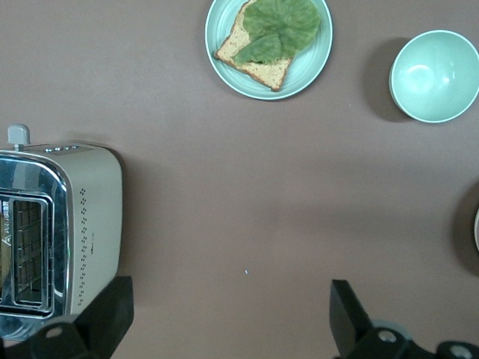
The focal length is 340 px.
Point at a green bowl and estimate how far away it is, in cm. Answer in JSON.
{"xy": [435, 83], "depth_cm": 53.2}
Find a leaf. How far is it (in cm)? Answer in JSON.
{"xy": [281, 21], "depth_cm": 51.1}
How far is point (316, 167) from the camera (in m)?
0.570
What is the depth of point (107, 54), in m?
0.549
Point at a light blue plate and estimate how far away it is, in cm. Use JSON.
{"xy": [308, 63], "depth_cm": 53.7}
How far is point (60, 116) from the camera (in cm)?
56.5
